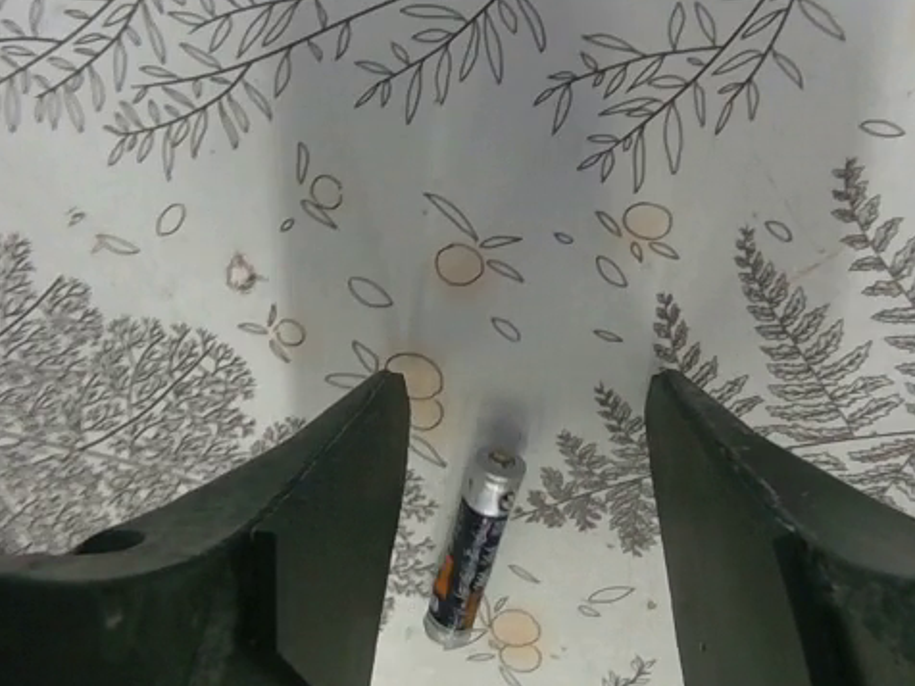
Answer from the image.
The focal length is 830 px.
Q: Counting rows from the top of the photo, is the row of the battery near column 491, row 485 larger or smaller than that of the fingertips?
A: larger
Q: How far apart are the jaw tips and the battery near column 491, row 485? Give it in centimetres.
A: 2.4 centimeters
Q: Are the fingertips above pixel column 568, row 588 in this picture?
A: yes
